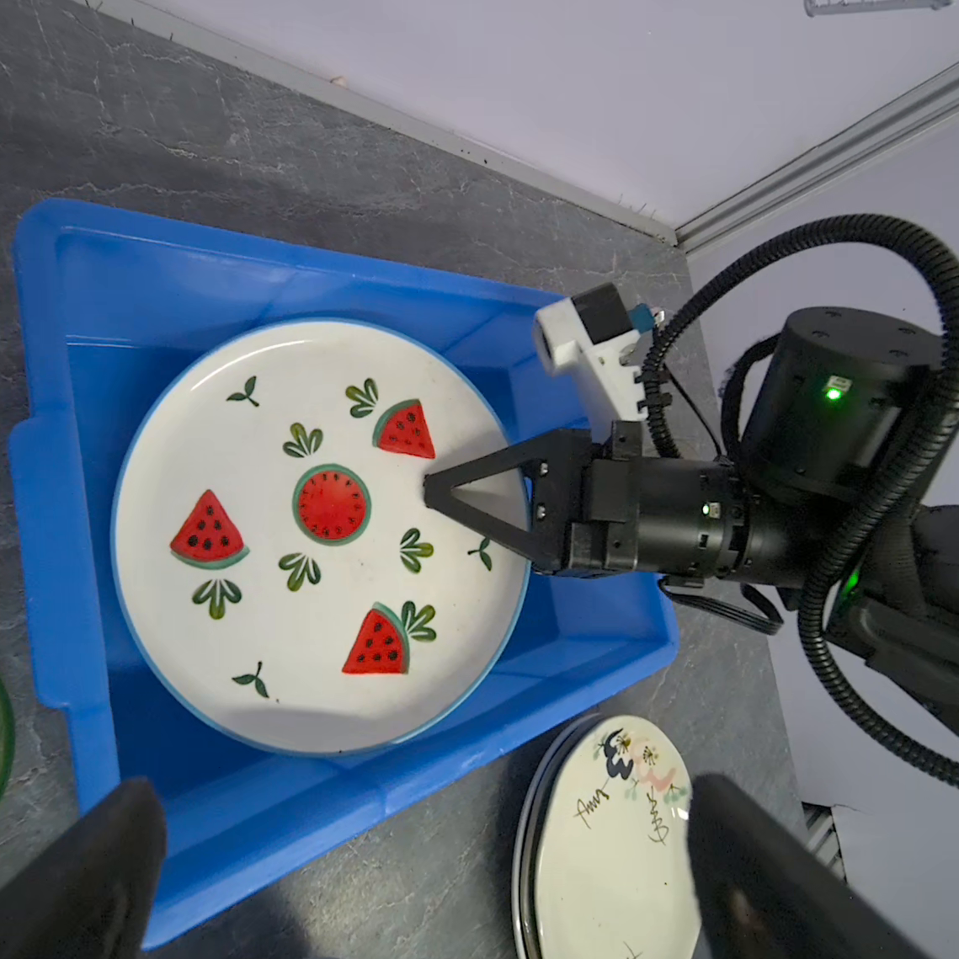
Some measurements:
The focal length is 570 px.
hey, quick one: which side does the watermelon-print plate @ (322, 609) need to scoot toward to be centred horizontally in the picture? Format: JSON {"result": "right"}
Please say which way the blue plastic bin @ (136, 290) must be moved horizontally for it to be centred in this photo. Format: JSON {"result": "right"}
Judging by the image, which way, down or up, should the blue plastic bin @ (136, 290) go to reach the watermelon-print plate @ (322, 609)? Format: JSON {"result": "down"}
Is the 8.1 inches finger gap too small to fit the watermelon-print plate @ (322, 609)? Format: JSON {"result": false}
